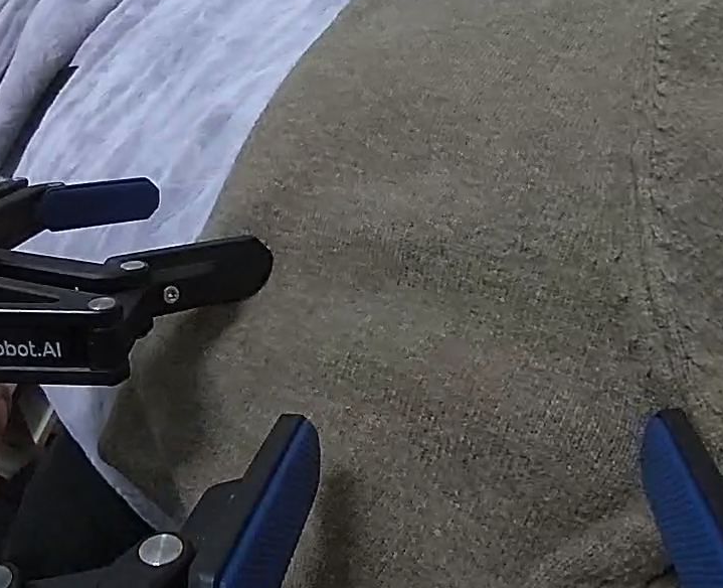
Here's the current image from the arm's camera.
Need depth of point (365, 486) from the camera. Answer in millimetres. Reply in plain English.
The distance between the camera and point (365, 486) comes out to 135mm.
Of the two, the olive knit sweater near (553, 267) and point (381, 72), which is closest to the camera? Reply in plain English.
Between the olive knit sweater near (553, 267) and point (381, 72), the one that comes first in depth is the olive knit sweater near (553, 267).
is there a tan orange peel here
No.
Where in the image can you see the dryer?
This photo doesn't show any dryer.
